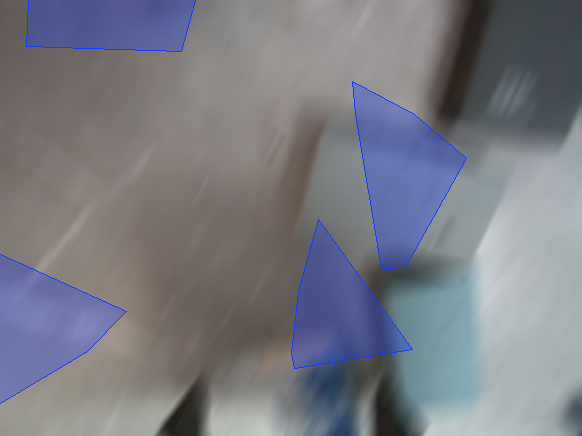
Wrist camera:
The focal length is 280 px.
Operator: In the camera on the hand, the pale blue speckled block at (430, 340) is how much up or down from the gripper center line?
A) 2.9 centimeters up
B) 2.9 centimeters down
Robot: A
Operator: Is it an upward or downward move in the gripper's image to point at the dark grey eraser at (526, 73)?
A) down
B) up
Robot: B
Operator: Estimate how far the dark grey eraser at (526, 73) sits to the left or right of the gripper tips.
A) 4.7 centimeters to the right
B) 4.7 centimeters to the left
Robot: A
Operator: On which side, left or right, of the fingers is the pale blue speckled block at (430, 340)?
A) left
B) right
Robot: B
